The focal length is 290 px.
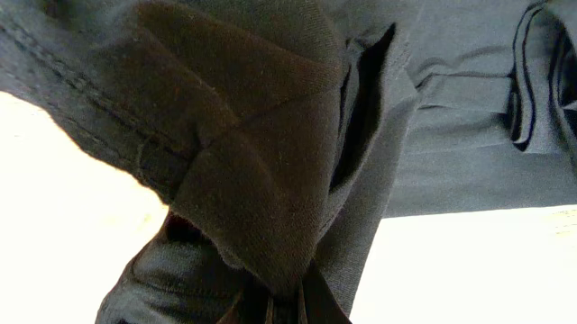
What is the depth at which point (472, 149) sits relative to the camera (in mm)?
237

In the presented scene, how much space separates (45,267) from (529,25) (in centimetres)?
48.2

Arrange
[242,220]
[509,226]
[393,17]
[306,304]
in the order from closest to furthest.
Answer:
[306,304]
[242,220]
[393,17]
[509,226]

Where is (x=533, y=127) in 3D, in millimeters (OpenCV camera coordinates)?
(183, -27, 218)

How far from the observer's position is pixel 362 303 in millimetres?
315

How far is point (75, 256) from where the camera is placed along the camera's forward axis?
30.0cm

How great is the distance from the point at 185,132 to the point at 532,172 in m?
0.28

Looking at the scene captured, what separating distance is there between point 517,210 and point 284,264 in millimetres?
273

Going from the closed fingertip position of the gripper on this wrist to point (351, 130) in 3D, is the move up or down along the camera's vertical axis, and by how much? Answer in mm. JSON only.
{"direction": "up", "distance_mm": 56}

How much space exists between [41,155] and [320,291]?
0.29 metres

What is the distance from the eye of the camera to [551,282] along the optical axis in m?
0.29

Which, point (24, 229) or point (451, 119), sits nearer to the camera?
point (451, 119)

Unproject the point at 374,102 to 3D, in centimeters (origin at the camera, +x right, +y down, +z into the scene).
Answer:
(5.8, -4.1, 20.0)

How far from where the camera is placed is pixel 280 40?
0.16 metres

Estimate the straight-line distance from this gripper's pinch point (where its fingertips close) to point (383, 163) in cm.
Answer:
15.1

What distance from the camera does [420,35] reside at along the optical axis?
20.3cm

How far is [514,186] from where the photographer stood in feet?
0.82

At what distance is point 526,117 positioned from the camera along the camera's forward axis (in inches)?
8.46

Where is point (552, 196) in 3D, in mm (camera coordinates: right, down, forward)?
(228, 30, 252)

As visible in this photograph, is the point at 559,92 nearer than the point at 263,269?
No

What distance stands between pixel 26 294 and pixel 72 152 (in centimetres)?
20.4

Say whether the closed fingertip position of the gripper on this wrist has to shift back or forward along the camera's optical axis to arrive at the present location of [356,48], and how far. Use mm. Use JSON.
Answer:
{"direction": "forward", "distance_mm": 108}

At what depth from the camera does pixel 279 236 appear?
8.6 cm

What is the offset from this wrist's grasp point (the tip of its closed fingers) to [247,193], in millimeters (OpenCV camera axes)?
(-13, -23, 2)

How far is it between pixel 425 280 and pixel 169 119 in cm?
29.3

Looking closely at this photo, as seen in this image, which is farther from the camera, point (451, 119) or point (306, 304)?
point (451, 119)

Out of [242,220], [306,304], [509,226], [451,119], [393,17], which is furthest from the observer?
[509,226]
